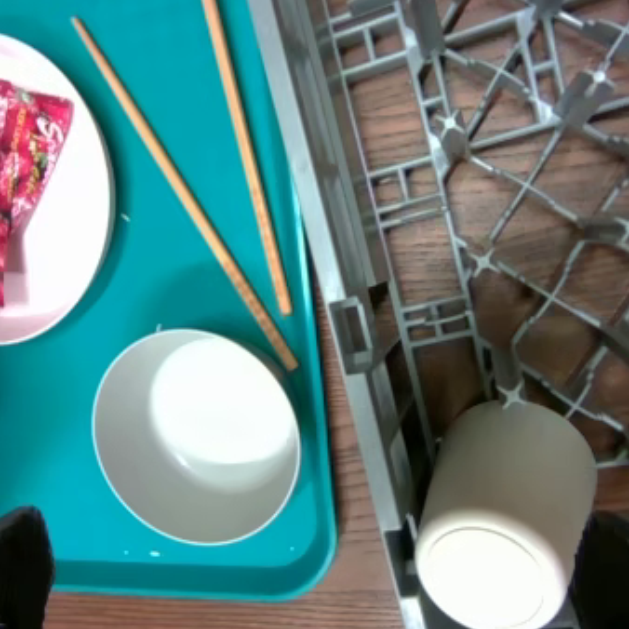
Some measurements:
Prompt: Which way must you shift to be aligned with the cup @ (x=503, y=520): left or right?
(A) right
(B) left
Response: (A) right

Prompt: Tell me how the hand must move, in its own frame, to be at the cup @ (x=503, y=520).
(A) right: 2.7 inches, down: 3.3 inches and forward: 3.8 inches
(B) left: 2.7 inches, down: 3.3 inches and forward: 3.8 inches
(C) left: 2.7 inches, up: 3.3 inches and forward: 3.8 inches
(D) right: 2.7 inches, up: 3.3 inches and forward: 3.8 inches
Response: (A) right: 2.7 inches, down: 3.3 inches and forward: 3.8 inches

